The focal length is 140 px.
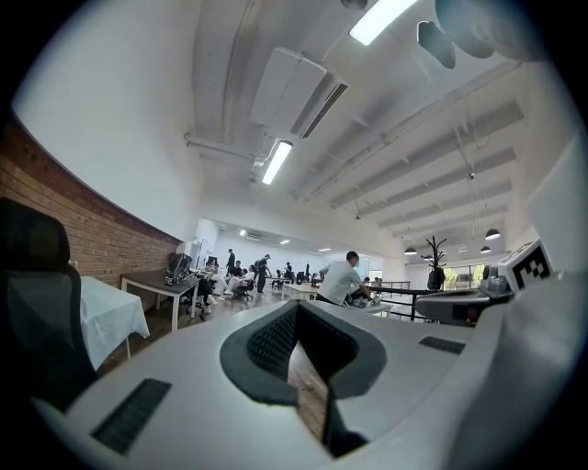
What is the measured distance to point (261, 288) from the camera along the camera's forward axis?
16.176 ft

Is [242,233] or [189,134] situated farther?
[242,233]

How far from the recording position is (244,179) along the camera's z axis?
10.460 feet

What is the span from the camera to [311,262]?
218.47 inches

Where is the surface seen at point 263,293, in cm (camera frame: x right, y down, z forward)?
(-115.6, 229.4, 515.6)

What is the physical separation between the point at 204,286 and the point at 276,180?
283.7cm

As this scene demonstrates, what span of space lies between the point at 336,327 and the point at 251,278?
4.351 metres

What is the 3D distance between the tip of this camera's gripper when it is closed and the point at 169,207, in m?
2.442

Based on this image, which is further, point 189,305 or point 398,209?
point 398,209

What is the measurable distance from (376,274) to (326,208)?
3.336 meters

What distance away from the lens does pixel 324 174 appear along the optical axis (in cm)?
288.8

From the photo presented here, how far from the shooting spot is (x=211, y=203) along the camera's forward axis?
2.985 meters

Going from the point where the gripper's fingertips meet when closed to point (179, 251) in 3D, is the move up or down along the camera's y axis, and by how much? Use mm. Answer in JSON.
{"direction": "down", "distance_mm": 289}

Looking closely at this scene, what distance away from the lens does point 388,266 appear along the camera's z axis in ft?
15.558

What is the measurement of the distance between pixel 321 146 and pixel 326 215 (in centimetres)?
233.1

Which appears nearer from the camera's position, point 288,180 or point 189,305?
point 189,305

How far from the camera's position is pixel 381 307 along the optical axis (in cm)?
167.1

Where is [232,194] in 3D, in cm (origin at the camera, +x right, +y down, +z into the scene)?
(-148.6, -102.0, 322.6)

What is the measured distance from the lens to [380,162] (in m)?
2.417

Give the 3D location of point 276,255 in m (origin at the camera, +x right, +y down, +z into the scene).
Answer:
(-0.659, 0.821, 5.441)

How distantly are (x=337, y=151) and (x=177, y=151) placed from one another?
258.3 cm

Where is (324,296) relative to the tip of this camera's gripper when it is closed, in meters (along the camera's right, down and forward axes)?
(0.423, 0.782, 1.642)

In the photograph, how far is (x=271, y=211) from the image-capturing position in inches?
140.59

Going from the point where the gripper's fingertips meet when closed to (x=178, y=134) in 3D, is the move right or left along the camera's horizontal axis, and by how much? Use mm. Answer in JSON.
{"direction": "left", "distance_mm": 1459}

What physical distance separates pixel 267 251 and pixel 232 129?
13.878 feet

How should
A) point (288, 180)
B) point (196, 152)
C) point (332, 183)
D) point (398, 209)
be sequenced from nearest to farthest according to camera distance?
point (196, 152)
point (332, 183)
point (288, 180)
point (398, 209)

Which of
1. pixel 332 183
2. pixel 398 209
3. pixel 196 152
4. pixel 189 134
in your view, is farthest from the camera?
pixel 398 209
